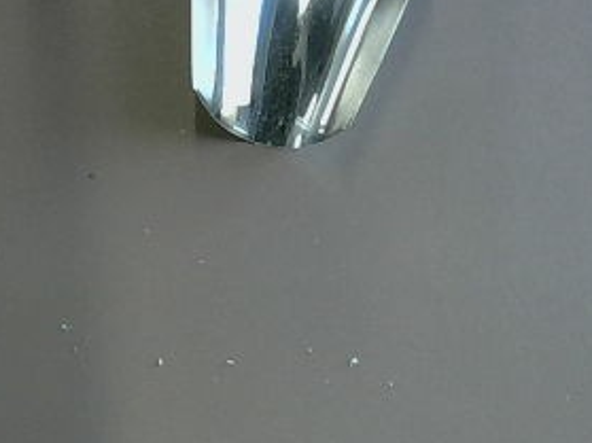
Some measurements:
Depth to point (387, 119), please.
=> 0.418m
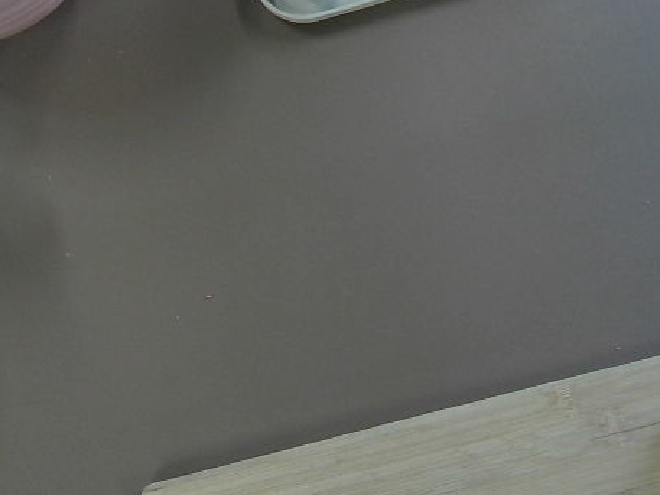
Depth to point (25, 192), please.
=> 0.416m
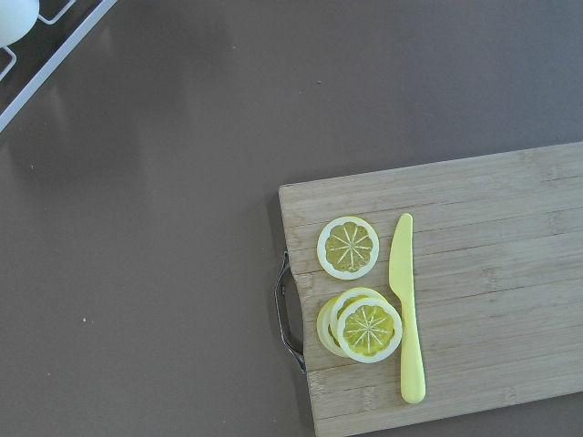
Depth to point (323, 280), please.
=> 0.393m
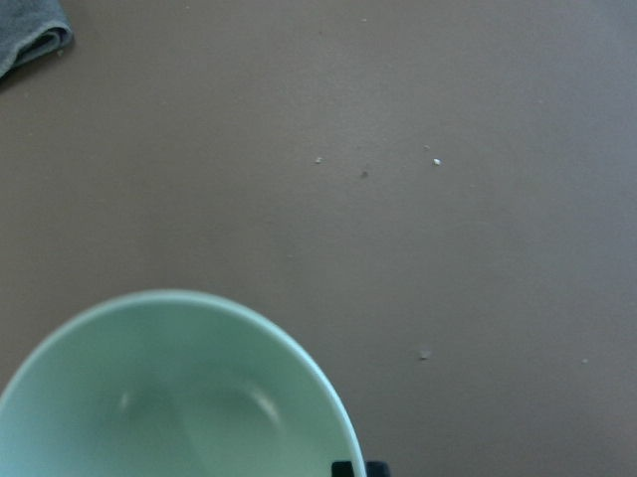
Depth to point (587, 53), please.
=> 0.241m
